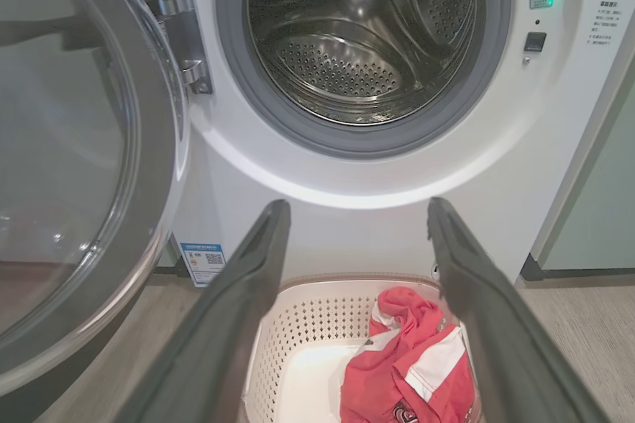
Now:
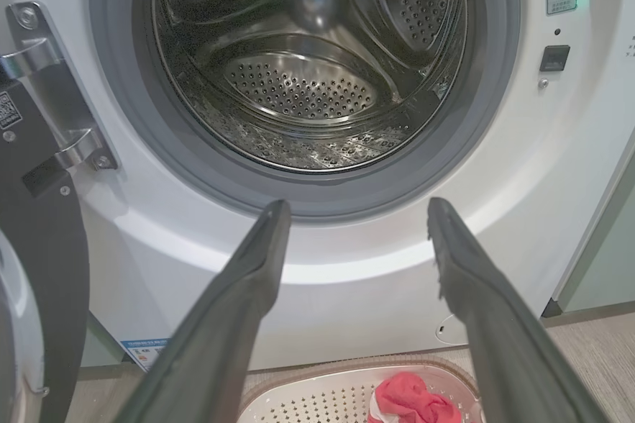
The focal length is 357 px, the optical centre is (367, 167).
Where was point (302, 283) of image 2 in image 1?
[331, 206]
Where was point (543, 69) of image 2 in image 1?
[526, 49]
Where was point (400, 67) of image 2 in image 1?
[424, 57]
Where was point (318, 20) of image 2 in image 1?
[360, 11]
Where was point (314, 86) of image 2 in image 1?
[349, 67]
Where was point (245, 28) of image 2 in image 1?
[299, 12]
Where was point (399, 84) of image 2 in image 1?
[421, 73]
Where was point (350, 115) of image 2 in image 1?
[377, 95]
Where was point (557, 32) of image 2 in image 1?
[537, 22]
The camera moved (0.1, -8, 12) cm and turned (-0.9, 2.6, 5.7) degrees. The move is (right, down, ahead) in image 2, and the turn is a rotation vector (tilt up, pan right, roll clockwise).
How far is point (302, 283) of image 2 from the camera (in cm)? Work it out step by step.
In image 1: (331, 206)
Lens distortion: small
Corrected for the turn = (331, 206) rotated by (0.9, -2.6, -5.7) degrees = (318, 205)
Shift in y = 205 - 283 = -78 px
Pixels from centre = 205 - 167 = 38 px
Depth = (focal length * move down - pixels from centre * move ahead) / shift = (357 * (-8) - 38 * 12) / (-78) = (-2856 - 456) / (-78) = -3312 / (-78) = 42.5 cm
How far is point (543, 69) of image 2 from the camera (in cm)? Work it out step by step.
In image 1: (526, 49)
Lens distortion: small
Corrected for the turn = (526, 49) rotated by (0.9, -2.6, -5.7) degrees = (495, 31)
Shift in x = 495 - 543 = -48 px
Pixels from centre = 495 - 367 = 128 px
Depth = (focal length * move right - pixels from centre * move ahead) / shift = (357 * 0.1 - 128 * 12) / (-48) = (35.7 - 1536) / (-48) = -1500.3 / (-48) = 31.3 cm
